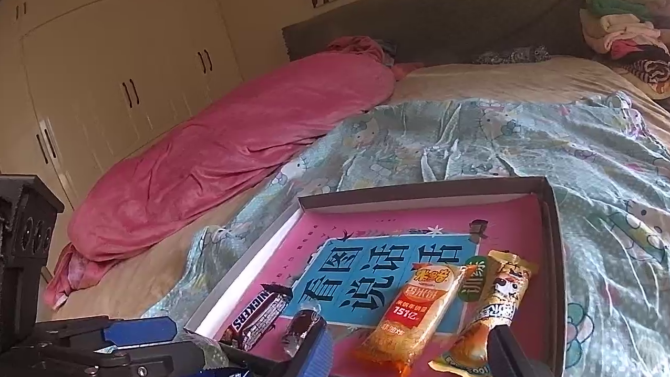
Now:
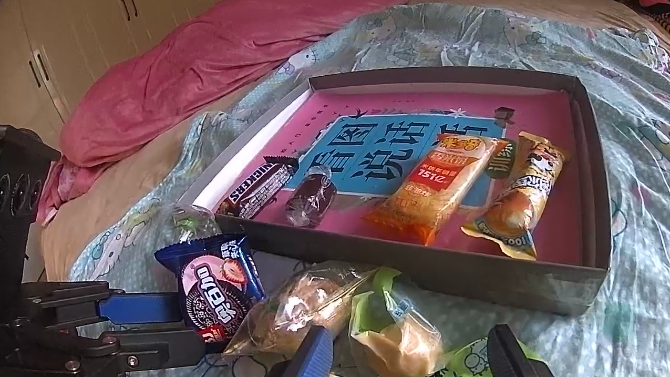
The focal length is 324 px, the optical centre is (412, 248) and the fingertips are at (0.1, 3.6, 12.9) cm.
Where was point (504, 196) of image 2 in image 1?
[468, 330]
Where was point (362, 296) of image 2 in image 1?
out of view
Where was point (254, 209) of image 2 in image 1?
[255, 337]
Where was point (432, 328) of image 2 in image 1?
out of view
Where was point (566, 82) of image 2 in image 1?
[536, 184]
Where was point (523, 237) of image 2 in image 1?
[485, 367]
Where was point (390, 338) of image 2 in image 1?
out of view
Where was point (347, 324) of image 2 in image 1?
out of view
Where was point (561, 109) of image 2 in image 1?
[532, 213]
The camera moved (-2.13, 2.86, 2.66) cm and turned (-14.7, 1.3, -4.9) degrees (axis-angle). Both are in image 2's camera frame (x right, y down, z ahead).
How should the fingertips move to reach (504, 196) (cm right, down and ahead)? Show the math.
Same point in image 1: (468, 330)
Lens distortion: too large to triangulate
Estimated depth: about 16.0 cm
Right of the camera: about 4.7 cm
Down from the camera: about -2.6 cm
From the fingertips = (right, down, depth) - fingertips = (4.7, -2.6, 16.0) - (0.1, 3.6, 12.9) = (4.6, -6.2, 3.1) cm
Between the fingers? no
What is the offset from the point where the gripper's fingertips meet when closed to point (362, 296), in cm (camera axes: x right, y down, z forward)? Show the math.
Same point in image 1: out of view, so can't triangulate
Estimated depth: about 14.3 cm
Right of the camera = (x - centre x) * depth / focal length = (362 - 412) * 14.3 / 324 = -2.2 cm
Down from the camera = (y - centre y) * depth / focal length = (296 - 248) * 14.3 / 324 = 2.1 cm
From the fingertips = (right, down, depth) - fingertips = (-2.2, 2.1, 14.3) - (0.1, 3.6, 12.9) = (-2.3, -1.5, 1.4) cm
Between the fingers? no
